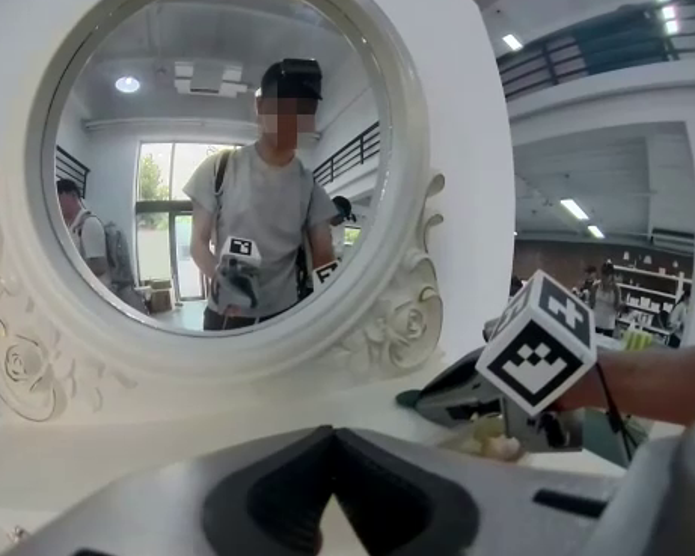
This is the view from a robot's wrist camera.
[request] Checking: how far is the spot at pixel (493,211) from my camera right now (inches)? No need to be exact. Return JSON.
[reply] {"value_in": 19}
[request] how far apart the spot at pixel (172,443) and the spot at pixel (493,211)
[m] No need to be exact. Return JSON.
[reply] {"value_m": 0.69}
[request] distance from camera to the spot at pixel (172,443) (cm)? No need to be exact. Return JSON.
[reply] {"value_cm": 16}
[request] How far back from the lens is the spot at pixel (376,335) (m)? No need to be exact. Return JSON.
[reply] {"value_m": 0.31}
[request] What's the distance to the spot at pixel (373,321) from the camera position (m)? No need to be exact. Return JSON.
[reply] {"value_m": 0.31}
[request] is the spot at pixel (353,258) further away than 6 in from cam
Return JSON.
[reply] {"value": true}
